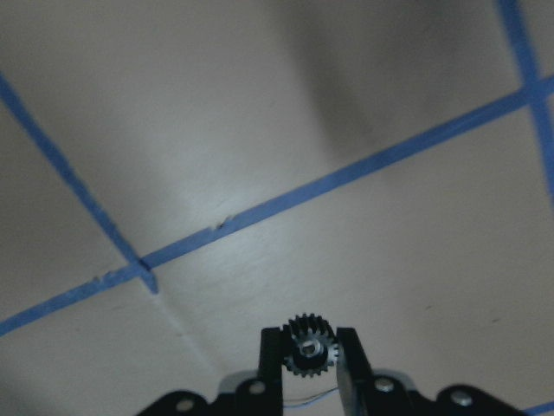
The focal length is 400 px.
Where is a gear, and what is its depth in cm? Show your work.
Pixel: (312, 344)
Edge pixels: (310, 314), (311, 376)
Size in pixels = √((311 - 310)² + (376 - 314)²) = 62 px
True size ≈ 2.2 cm
Distance from the camera = focal length × true size / size in pixels = 400 × 2.2 / 62 = 14.2 cm
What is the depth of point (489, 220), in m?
0.223
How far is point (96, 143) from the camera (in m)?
0.206
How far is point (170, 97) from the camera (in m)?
0.196
